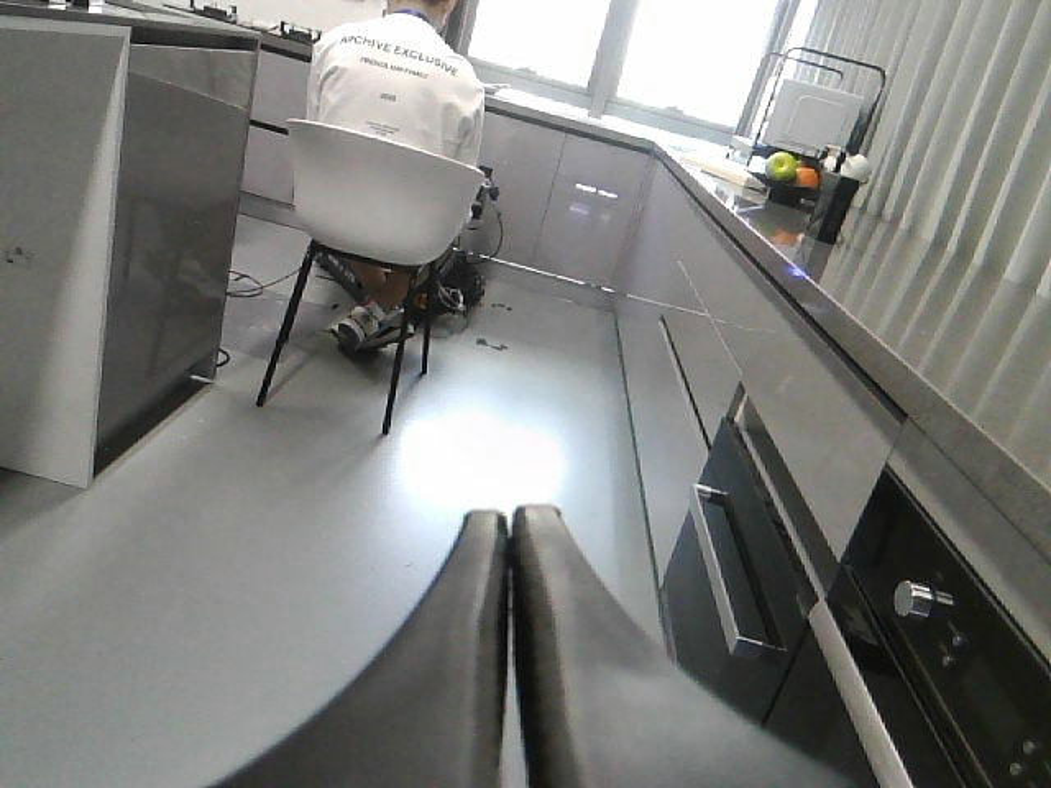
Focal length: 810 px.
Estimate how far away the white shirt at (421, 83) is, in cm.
202.3
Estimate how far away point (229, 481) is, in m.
1.837
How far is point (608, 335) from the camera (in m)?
3.633
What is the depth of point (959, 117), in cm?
228.9
